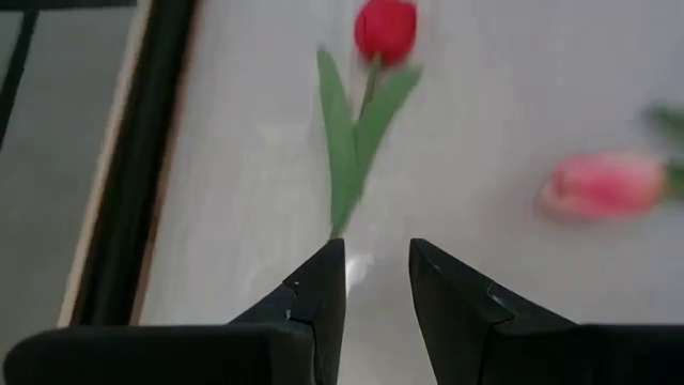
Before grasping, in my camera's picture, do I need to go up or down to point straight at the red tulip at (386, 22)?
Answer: up
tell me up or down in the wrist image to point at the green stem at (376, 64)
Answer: up
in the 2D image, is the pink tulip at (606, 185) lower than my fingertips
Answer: no
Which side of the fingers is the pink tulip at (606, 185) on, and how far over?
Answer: 0.101 m to the right
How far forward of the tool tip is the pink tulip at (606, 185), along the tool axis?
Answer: 0.043 m
